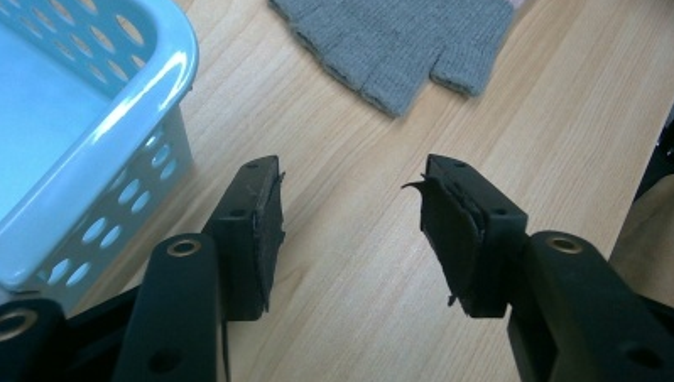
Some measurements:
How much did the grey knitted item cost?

Can't tell from the photo

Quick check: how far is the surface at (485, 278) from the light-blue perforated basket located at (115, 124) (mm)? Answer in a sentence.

A string stretched from the surface at (485, 278) to the light-blue perforated basket located at (115, 124) would measure 84 mm.

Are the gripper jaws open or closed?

Open

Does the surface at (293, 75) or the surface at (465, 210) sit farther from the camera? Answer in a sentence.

Of the surface at (293, 75) and the surface at (465, 210), the one with the larger depth is the surface at (293, 75).

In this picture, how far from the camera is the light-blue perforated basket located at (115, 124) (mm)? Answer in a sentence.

The camera sees the light-blue perforated basket located at (115, 124) at a depth of 74 mm.

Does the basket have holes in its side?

Yes, it does

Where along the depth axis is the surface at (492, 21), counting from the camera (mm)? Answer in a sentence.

Measured from the camera, the surface at (492, 21) is 209 mm away.

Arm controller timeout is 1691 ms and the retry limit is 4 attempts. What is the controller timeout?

The controller timeout is 1691 ms.

